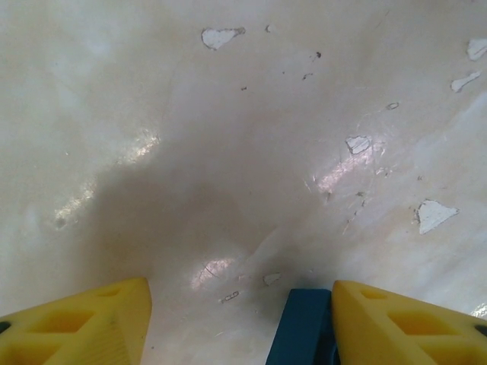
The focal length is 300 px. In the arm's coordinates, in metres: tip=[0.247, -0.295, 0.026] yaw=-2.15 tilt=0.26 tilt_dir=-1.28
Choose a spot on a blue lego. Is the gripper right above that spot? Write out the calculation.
Blue lego: at (305, 341)
Going straight down, the gripper lands at: (235, 273)
Error right in the image ~ 0.017 m
Error up in the image ~ -0.010 m
Image right, in the arm's axes = (cos(yaw), sin(yaw)) = (cos(-2.15), sin(-2.15)) = (-0.547, -0.837)
Image up, in the arm's axes = (-sin(yaw), cos(yaw)) = (0.837, -0.547)
Move = error right * image right + error up * image up = 0.017 * (-0.547, -0.837) + (-0.010) * (0.837, -0.547) = (-0.018, -0.009) m
Goal = tip + move = (0.247, -0.295) + (-0.018, -0.009) = (0.229, -0.304) m
Distance to move = sqrt((-0.018)**2 + (-0.009)**2) = 0.02012 m
Lined up (within 0.02 m)? 0.02012 >= 0.02, so no
